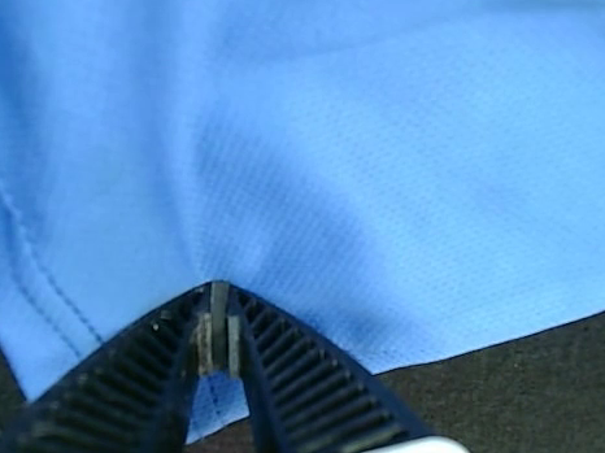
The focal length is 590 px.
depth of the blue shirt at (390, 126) Close to 12.3 cm.
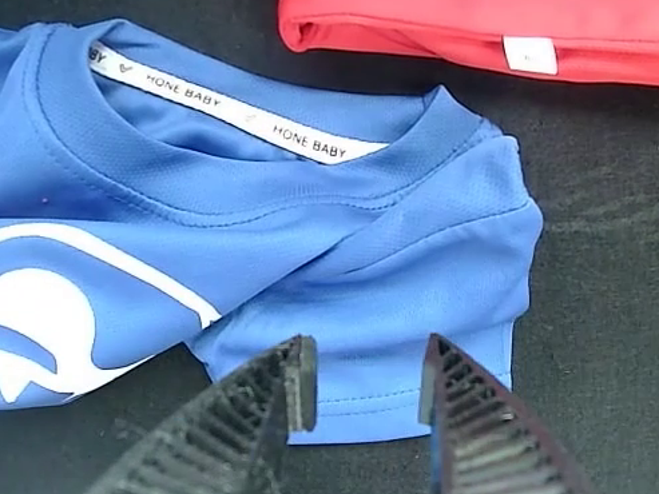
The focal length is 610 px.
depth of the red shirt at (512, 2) Close to 19.6 cm.
